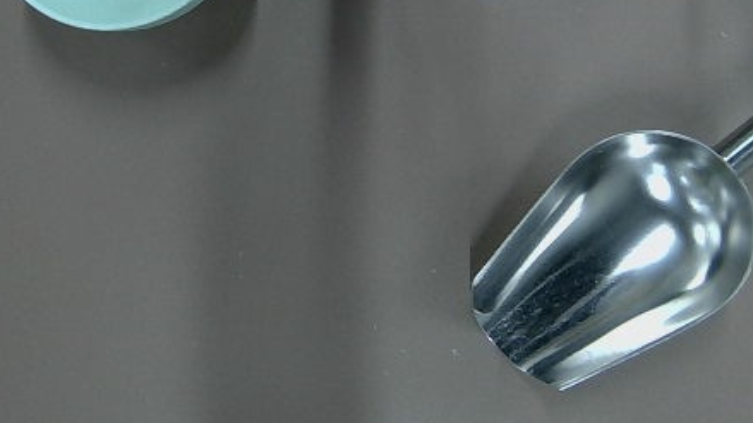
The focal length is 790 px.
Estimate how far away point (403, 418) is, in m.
0.42
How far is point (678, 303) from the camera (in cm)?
39.2
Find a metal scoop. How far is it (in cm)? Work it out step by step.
Pixel: (635, 245)
Endpoints: (658, 133), (739, 286)
Apparent span = √((739 − 658)² + (286 − 133)²) = 173 px
Physical span ≈ 8.2 cm
Depth = focal length × physical span ÷ apparent span = 790 × 8.2 ÷ 173 = 37.4 cm
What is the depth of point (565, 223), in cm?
40.4
